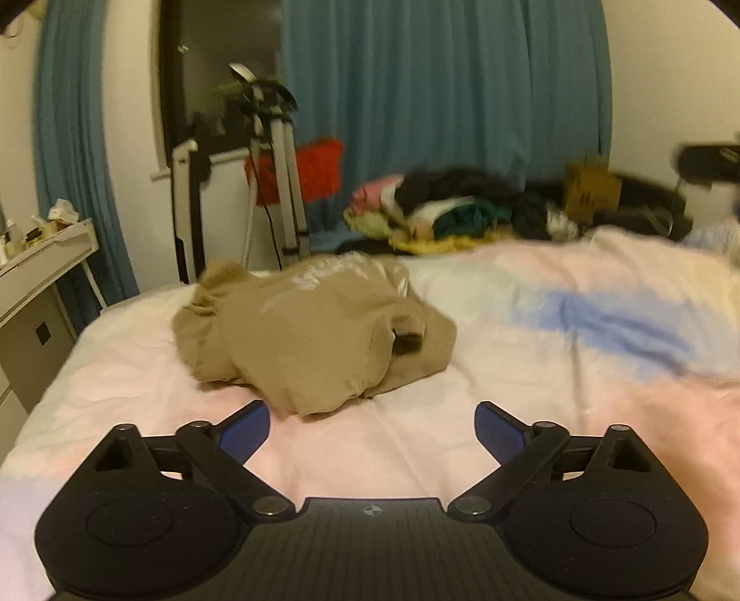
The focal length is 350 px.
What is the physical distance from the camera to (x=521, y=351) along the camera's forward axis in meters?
0.374

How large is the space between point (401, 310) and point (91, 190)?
179.3 cm

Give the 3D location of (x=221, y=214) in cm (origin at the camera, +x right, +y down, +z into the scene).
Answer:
(-73.8, -54.3, 149.9)

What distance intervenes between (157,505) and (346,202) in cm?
148.1

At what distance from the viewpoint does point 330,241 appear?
1310 mm

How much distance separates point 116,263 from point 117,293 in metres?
0.166

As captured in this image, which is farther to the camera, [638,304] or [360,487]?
[638,304]

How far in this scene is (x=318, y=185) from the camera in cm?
109.7

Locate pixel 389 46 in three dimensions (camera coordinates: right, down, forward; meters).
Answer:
(0.068, -1.223, 1.141)

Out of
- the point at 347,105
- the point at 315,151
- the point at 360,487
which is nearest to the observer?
the point at 360,487

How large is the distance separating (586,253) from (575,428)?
467mm

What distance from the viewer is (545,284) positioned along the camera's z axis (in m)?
0.501

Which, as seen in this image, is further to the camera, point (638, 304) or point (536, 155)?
point (536, 155)

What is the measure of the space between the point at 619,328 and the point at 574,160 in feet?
5.467

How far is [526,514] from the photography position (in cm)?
5.5

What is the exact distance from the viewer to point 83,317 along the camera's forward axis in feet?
4.654

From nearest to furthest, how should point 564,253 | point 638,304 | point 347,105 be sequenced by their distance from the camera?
point 638,304 < point 564,253 < point 347,105

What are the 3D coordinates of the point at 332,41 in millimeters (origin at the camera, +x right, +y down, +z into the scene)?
(-171, -1180, 1064)

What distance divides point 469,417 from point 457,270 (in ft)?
0.997

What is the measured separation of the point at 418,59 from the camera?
1.178 meters

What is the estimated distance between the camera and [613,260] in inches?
22.21

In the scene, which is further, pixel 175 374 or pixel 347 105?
pixel 347 105

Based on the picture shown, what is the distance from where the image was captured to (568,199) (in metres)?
1.455
